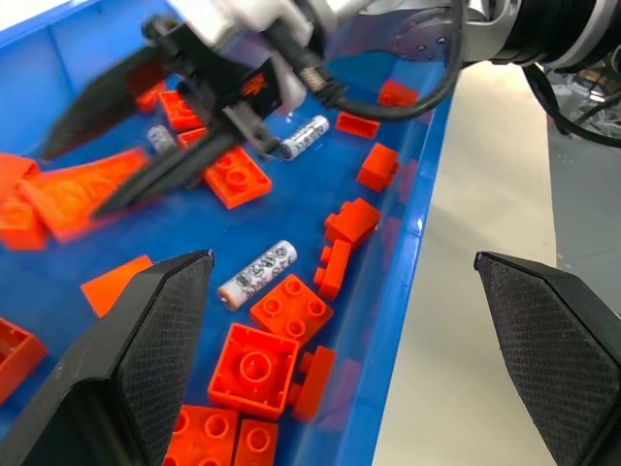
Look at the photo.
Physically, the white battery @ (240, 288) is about 4.6 cm in length.
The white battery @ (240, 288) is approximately 1.3 cm in width.
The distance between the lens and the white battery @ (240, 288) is 18.3 cm.
